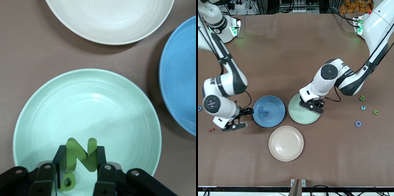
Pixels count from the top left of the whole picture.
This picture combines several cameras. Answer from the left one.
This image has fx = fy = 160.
Question: How far is the plate at column 94, row 106 from me, looking through this camera? Answer in meters.
Answer: 0.231 m

Question: How far off is pixel column 177, row 74 from whoever took this picture? Answer in meters.
Answer: 0.257 m

Question: Along the viewing direction, how far away is pixel column 170, row 133? Answer in meters.
Answer: 0.258 m

Question: I want to know how far the plate at column 94, row 106 is from pixel column 24, row 56. Answer in meters.
Answer: 0.123 m

Question: How far do you reckon pixel column 166, row 60 is from pixel column 177, row 74? Answer in meters.
Answer: 0.034 m

Question: Let me know the depth of pixel column 24, row 56. Answer in meters.
Answer: 0.221 m

Question: camera to pixel column 89, row 7 distance pls
Answer in meters.
Answer: 0.238 m

